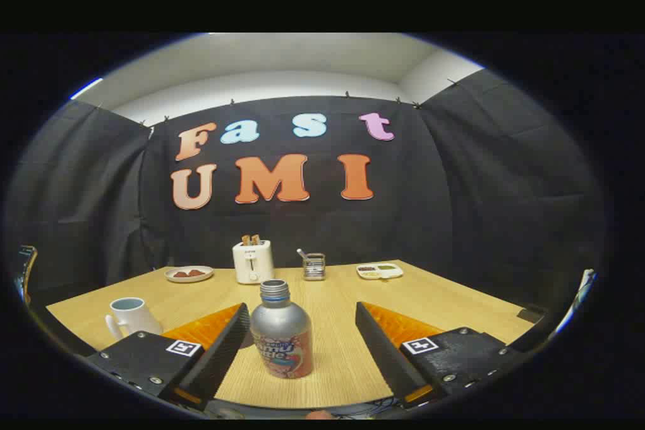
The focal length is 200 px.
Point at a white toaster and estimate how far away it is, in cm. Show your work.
Pixel: (252, 261)
Endpoints: (234, 264), (272, 259)
Size in pixels = √((272 − 234)² + (264 − 259)²) = 38 px
Actual size ≈ 13.2 cm
Distance = focal length × actual size / size in pixels = 200 × 13.2 / 38 = 69.5 cm
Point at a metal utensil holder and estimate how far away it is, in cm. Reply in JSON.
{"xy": [314, 266], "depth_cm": 68.8}
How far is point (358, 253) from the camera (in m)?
0.92
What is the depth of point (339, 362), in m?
0.23
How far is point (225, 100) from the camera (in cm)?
95.0
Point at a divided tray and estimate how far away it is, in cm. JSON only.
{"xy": [379, 270], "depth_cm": 65.9}
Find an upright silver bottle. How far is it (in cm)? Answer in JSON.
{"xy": [281, 332], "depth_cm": 17.8}
